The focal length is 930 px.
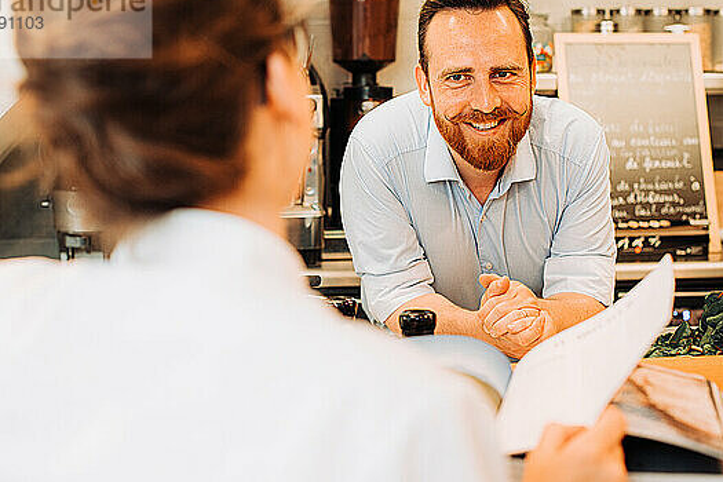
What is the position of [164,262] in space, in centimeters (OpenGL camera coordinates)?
(-13, -1, -59)

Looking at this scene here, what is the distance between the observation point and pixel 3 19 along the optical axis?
300 cm

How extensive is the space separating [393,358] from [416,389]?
0.03 m

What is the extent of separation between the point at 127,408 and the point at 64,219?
90.4 inches

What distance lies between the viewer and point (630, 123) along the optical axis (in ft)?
10.0

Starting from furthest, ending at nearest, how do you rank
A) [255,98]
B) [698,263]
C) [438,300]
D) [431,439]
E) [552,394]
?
[698,263], [438,300], [552,394], [255,98], [431,439]

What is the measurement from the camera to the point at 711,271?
2678 millimetres

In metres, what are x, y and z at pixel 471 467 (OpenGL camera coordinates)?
(0.06, -0.12, -0.51)

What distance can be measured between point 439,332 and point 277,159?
3.66 feet

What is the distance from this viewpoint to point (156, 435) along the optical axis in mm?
519

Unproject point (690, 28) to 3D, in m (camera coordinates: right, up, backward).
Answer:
(1.11, 0.72, -3.13)

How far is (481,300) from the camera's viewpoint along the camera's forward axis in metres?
1.80

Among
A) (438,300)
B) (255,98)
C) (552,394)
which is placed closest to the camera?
(255,98)

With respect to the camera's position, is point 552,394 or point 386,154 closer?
point 552,394

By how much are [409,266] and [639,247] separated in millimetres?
1262

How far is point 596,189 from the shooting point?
189 cm

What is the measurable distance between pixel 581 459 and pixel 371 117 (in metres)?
1.43

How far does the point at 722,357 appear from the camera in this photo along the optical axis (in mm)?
1364

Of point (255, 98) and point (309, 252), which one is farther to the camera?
point (309, 252)

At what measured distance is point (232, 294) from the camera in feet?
1.78

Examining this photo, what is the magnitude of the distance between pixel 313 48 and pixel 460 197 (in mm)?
1449

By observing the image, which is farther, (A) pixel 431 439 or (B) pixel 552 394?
(B) pixel 552 394

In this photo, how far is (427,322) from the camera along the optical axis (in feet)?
3.76
